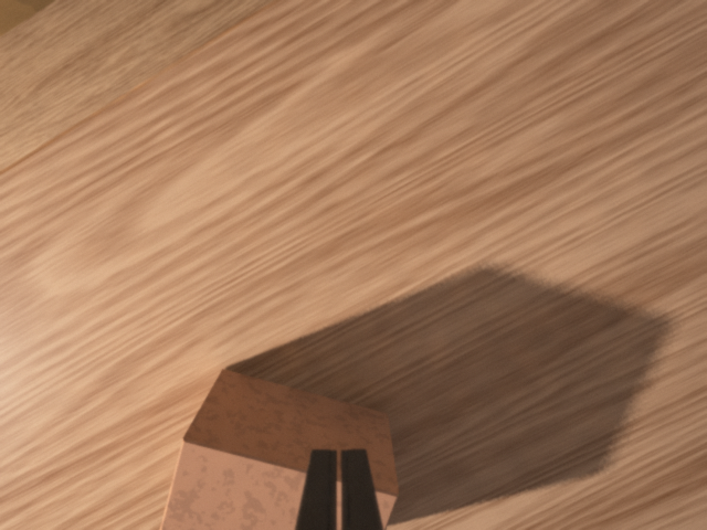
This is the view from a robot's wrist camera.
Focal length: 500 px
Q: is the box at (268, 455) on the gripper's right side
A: No
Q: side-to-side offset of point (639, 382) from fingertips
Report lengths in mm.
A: Right: 137 mm
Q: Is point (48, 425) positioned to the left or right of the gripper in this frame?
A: Left
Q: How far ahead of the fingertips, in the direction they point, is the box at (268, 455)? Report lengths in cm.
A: 5 cm
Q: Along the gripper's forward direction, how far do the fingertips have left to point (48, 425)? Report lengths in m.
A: 0.11 m
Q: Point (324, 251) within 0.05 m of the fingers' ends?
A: No
